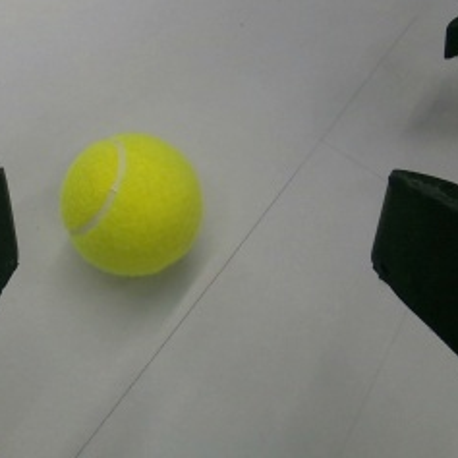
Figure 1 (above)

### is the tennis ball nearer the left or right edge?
left

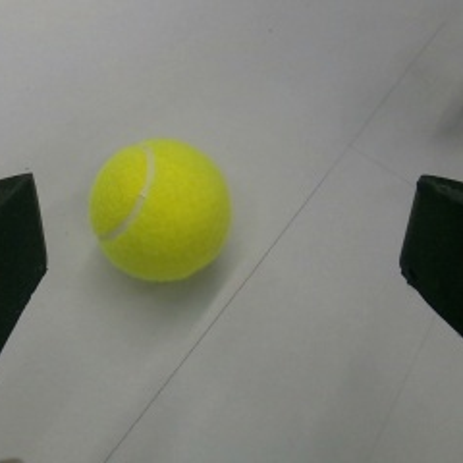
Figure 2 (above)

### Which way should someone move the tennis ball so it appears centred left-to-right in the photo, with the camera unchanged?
right

